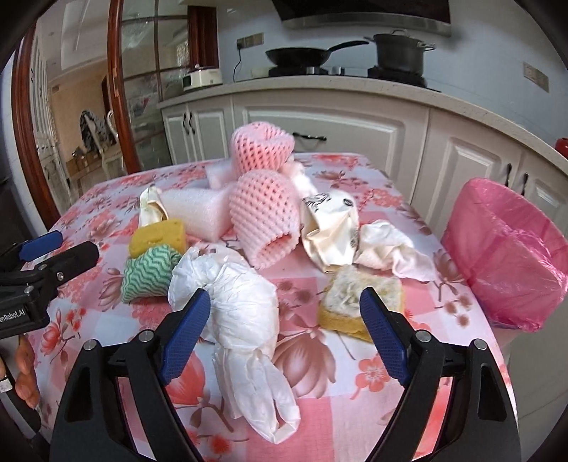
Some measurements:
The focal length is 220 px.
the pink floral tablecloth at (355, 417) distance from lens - 10.4 cm
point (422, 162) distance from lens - 49.9 cm
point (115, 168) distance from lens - 206.4 cm
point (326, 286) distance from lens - 19.6 cm
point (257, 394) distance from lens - 9.7 cm
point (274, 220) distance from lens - 18.4 cm
